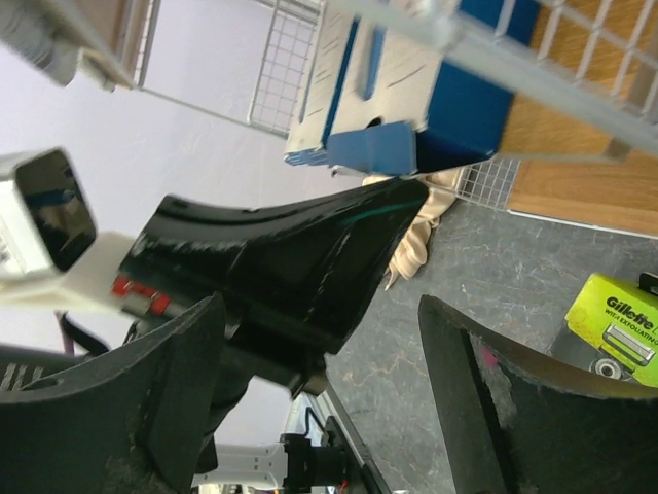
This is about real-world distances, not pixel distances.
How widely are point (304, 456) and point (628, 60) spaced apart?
68.8 cm

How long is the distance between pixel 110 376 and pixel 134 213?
2.595 ft

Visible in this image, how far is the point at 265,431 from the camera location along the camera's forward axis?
1.017 meters

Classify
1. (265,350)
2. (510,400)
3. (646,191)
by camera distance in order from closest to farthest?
(510,400) < (265,350) < (646,191)

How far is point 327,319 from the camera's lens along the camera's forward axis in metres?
0.179

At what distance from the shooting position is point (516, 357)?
8.7 cm

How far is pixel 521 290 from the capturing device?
0.435 m

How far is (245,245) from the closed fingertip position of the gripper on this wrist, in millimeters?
40

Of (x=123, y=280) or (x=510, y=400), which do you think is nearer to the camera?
(x=510, y=400)

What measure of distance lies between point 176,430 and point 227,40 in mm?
799

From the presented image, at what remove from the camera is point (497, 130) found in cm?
14.8

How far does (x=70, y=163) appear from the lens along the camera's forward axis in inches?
6.80

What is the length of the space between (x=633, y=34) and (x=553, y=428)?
9.8 cm

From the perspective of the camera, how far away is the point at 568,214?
38.5cm

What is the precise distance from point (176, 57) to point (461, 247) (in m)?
0.609

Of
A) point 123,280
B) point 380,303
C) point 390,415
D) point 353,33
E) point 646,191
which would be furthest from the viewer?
point 380,303

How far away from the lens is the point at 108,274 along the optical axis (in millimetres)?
161

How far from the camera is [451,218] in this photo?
569 millimetres

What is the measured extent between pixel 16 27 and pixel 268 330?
144 millimetres

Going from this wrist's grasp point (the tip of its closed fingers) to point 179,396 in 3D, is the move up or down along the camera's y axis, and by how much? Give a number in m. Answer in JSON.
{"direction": "down", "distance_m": 0.017}

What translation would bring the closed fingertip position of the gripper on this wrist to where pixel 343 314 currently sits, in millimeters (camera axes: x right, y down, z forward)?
(10, 9, 34)

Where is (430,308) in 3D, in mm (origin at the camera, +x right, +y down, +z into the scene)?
(34, 20, 134)

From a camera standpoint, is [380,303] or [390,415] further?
[380,303]

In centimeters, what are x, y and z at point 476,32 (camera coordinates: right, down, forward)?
(3.0, -4.3, 7.9)

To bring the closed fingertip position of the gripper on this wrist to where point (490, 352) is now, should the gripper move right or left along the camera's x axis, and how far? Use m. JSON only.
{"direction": "right", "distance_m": 0.039}

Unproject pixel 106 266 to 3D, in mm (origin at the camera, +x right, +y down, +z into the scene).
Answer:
(-91, 7, 164)
